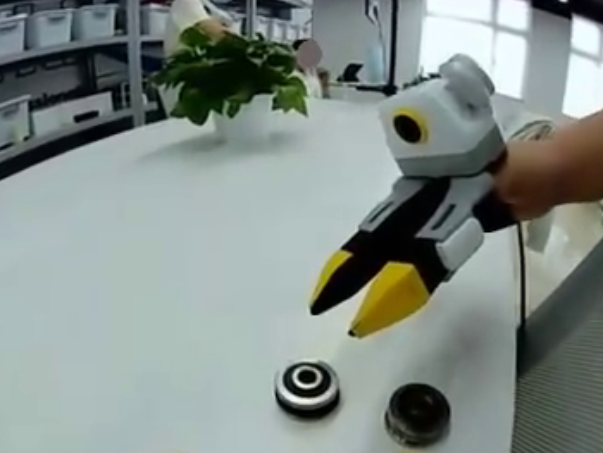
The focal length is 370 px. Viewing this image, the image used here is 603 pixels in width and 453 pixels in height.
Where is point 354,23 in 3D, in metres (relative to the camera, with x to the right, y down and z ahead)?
(0.746, -3.086, 4.848)

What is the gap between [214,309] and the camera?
1.014ft

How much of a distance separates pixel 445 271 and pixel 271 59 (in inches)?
29.12

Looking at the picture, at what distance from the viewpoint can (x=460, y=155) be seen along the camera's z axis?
21.8 cm

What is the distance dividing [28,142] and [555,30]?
5892 millimetres

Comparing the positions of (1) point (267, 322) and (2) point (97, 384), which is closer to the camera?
(2) point (97, 384)

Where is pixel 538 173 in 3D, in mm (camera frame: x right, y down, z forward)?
(174, -48, 231)

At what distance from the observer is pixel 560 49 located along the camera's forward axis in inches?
146.64

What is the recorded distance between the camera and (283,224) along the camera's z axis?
466 mm

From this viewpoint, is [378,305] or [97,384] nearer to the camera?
[378,305]

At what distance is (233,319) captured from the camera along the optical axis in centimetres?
29.8

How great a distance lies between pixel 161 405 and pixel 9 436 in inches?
4.99

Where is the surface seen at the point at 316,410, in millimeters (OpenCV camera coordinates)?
(9, 113, 205)

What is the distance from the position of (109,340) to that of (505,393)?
32.4 centimetres

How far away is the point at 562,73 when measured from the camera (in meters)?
3.836

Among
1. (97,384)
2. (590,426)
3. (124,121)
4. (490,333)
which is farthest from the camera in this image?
(124,121)

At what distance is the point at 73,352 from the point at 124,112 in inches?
95.27

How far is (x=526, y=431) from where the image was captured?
217 mm

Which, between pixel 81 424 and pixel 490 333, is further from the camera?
pixel 490 333

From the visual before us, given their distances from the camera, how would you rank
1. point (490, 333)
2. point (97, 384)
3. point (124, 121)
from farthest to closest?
1. point (124, 121)
2. point (490, 333)
3. point (97, 384)

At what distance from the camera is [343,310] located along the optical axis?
312mm

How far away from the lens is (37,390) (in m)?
0.209

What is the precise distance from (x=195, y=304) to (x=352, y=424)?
0.179 meters
